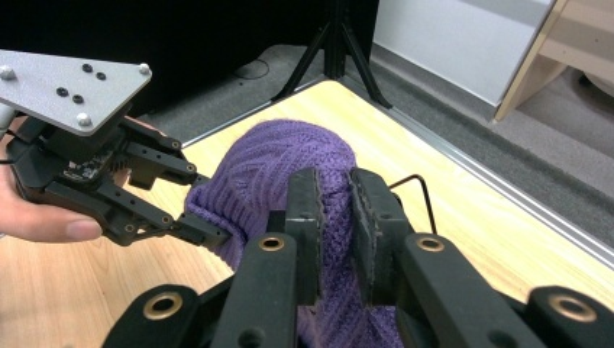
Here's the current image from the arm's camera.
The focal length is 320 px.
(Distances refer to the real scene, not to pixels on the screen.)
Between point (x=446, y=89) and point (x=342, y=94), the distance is 109.0 cm.
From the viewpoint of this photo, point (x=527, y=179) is 116.8 cm away.
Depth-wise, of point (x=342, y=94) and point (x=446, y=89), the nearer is point (x=342, y=94).
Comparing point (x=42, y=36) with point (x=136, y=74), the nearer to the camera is point (x=136, y=74).
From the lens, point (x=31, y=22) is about 103.0 cm away.
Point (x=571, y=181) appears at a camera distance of 114.6 cm.
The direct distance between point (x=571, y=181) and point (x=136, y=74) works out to 144.1 cm.
